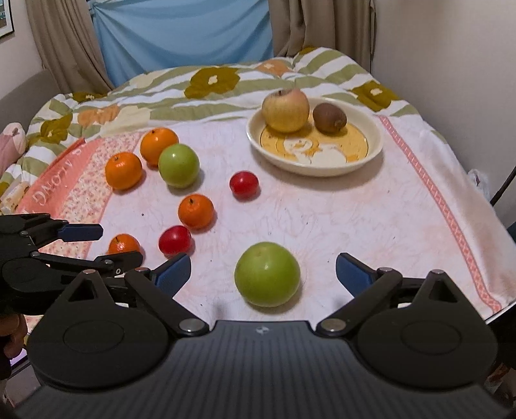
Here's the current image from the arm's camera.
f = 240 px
Which is physically smaller: the green apple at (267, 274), or the small red tomato at (242, 182)?
1: the green apple
2: the small red tomato
2: the small red tomato
in the frame, does the cream plate at (364, 122) sit left or right of the green apple?
1: right
2: left
1: right
Please state how far the green apple at (267, 274) has to travel left/right, up/down and forward/back, in directions relative to the camera, to get to the small red tomato at (242, 182).
1: right 2.5 centimetres, up 7.3 centimetres and forward 9.8 centimetres
2: left 2.5 centimetres, up 7.3 centimetres and forward 9.8 centimetres
3: left 2.5 centimetres, down 7.3 centimetres and forward 9.8 centimetres
4: right 2.5 centimetres, down 7.3 centimetres and forward 9.8 centimetres
2: left 2.5 centimetres, up 7.3 centimetres and forward 9.8 centimetres
